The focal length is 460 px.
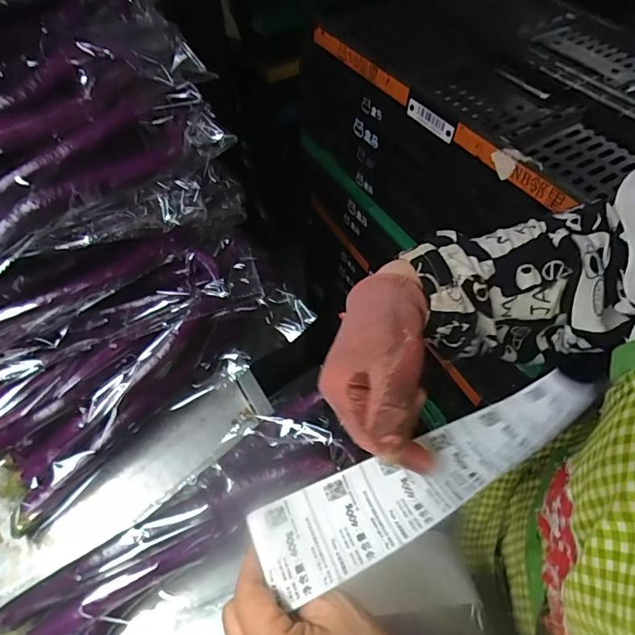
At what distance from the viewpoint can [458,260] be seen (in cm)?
32.4

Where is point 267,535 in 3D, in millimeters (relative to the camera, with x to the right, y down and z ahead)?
(-32, 138, 289)

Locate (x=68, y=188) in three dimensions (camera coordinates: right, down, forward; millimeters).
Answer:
(-220, -114, 402)

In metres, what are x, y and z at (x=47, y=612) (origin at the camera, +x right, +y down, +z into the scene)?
(-0.227, 0.248, 0.383)

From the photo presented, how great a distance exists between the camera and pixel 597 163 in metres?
0.486

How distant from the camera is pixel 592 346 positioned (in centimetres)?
36.3

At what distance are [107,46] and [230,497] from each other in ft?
1.427

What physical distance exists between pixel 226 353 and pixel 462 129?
0.376 m

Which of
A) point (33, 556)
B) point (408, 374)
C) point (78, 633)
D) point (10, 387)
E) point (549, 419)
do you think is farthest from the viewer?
point (10, 387)

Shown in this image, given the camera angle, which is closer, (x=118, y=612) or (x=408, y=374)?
(x=408, y=374)

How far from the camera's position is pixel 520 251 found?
1.105ft

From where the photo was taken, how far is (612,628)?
216 mm

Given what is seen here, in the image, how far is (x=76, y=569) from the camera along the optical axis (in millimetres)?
400

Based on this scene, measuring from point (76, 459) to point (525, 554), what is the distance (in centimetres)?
44.3

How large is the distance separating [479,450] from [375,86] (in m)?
0.474

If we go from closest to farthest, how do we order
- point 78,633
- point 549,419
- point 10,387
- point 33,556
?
point 549,419 < point 78,633 < point 33,556 < point 10,387

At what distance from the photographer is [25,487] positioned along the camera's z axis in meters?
0.466

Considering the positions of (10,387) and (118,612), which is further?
(10,387)

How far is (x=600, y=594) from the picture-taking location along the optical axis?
231 millimetres

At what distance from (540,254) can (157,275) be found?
1.326ft

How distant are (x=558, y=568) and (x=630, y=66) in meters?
0.630

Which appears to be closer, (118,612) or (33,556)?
(118,612)

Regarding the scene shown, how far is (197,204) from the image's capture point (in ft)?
1.612
